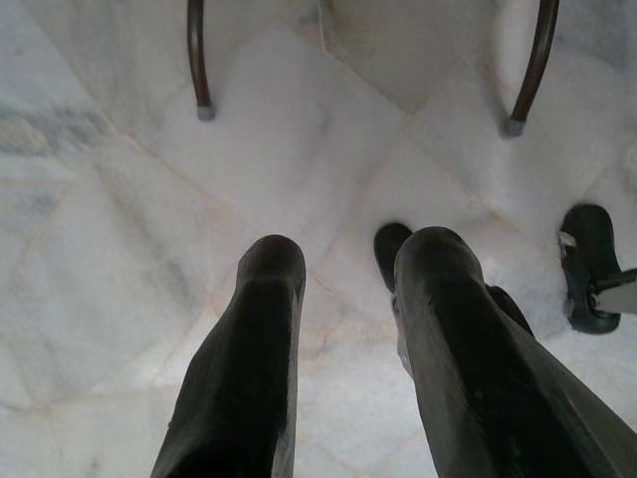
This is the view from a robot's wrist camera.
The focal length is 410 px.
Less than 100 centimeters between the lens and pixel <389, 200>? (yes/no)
yes

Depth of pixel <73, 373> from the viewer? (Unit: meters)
0.678

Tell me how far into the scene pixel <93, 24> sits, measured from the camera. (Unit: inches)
24.9

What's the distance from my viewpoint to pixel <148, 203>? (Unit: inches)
25.1

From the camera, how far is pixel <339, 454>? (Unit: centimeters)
65.5

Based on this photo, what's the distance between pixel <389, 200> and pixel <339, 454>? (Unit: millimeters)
414

